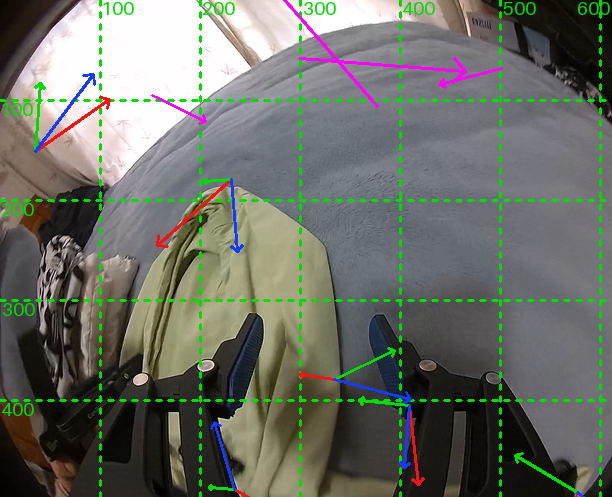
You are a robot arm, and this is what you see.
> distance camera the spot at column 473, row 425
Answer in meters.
0.048
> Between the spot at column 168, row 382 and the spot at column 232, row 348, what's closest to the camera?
spot at column 168, row 382
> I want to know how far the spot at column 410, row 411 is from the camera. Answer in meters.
0.060
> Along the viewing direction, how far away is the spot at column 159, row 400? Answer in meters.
0.058
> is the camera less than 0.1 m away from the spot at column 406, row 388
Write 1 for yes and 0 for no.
1
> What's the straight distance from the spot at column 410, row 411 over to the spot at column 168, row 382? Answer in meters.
0.086
